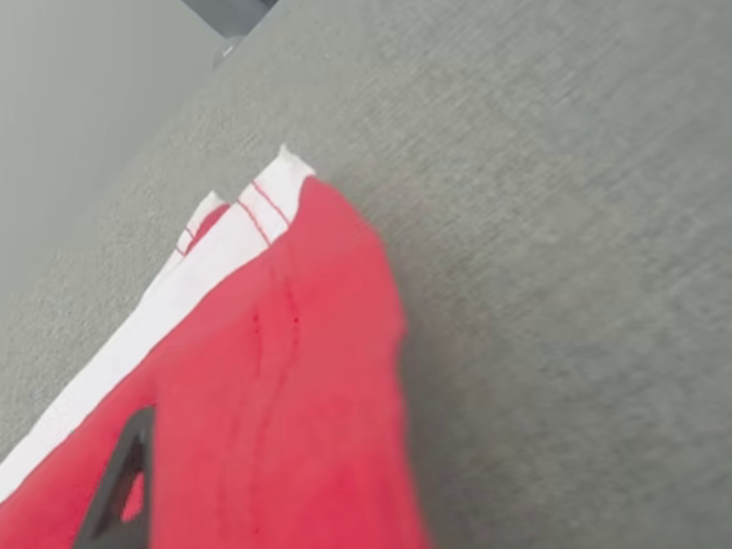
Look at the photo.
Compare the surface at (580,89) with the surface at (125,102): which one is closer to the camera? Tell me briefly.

The surface at (580,89) is nearer.

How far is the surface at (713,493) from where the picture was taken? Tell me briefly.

About 94 mm.

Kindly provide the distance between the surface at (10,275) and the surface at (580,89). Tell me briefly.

roughly 583 mm

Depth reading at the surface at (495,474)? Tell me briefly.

Somewhere near 110 mm.

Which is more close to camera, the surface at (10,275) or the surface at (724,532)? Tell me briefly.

The surface at (724,532), I think.

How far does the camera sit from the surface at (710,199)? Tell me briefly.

About 114 mm from the camera.

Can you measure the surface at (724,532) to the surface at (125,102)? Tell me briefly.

Estimated: 538 mm.

